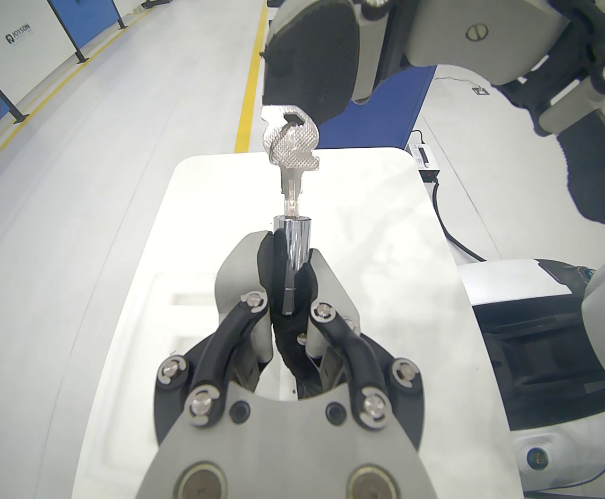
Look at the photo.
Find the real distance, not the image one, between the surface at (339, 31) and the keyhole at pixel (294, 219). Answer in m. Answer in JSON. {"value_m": 0.072}
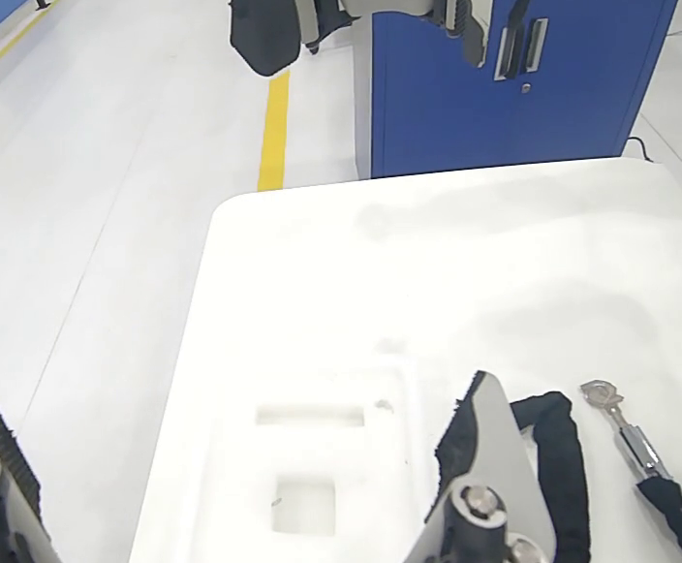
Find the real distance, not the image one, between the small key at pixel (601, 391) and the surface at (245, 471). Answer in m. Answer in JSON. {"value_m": 0.328}
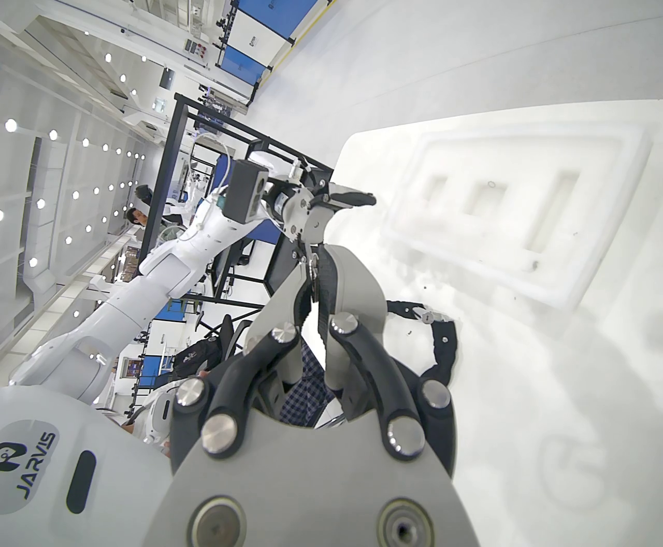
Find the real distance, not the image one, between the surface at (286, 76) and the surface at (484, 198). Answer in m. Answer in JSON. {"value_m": 4.367}
